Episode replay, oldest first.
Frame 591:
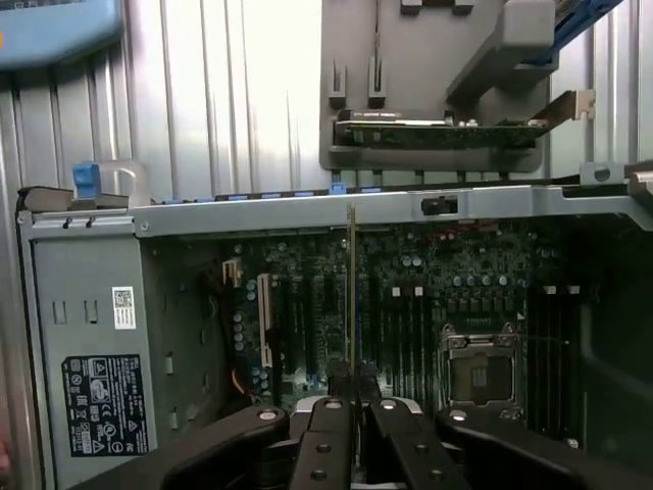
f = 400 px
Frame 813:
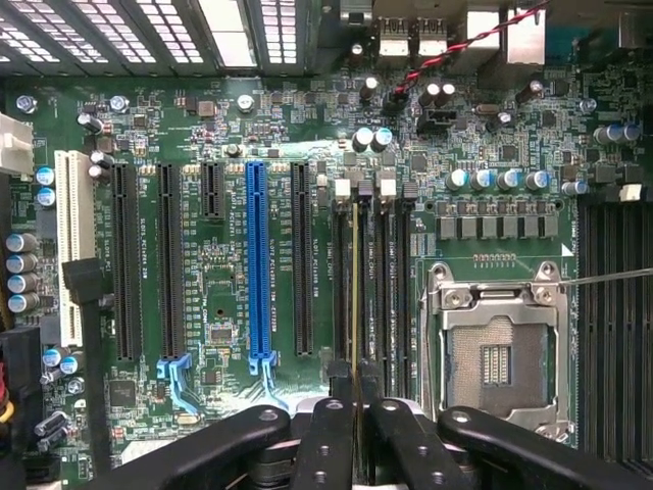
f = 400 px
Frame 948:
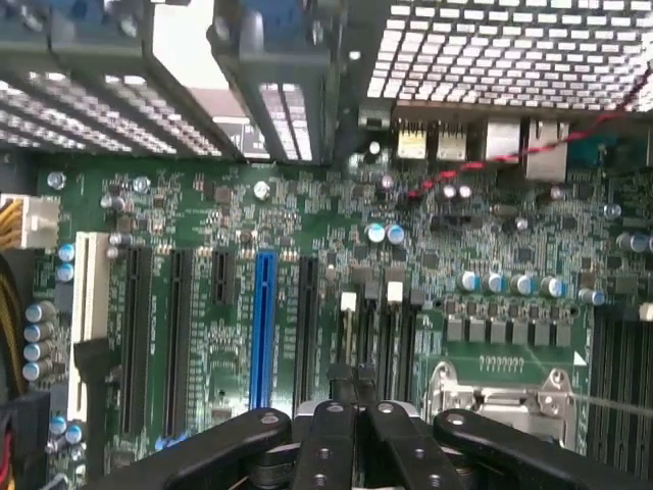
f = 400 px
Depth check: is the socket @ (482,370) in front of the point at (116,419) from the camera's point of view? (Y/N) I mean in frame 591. N
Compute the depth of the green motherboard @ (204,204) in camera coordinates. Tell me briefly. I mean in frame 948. About 19.4 centimetres.
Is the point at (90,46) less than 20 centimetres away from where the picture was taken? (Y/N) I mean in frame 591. N
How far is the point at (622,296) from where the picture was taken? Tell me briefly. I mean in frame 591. About 30.9 centimetres from the camera.
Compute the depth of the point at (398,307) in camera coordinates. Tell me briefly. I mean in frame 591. Maybe 37.2 centimetres.
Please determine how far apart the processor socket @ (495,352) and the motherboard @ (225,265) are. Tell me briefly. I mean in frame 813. Looks like 13.9 centimetres.
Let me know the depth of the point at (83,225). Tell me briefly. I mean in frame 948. Around 19.4 centimetres.
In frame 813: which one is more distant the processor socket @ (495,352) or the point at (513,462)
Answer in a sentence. That's the processor socket @ (495,352).
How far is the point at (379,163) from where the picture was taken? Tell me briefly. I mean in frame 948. Maybe 19.3 centimetres.
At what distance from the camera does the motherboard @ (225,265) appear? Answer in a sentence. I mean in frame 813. I'd say 19.1 centimetres.
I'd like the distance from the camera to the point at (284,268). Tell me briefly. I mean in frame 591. About 37.8 centimetres from the camera.
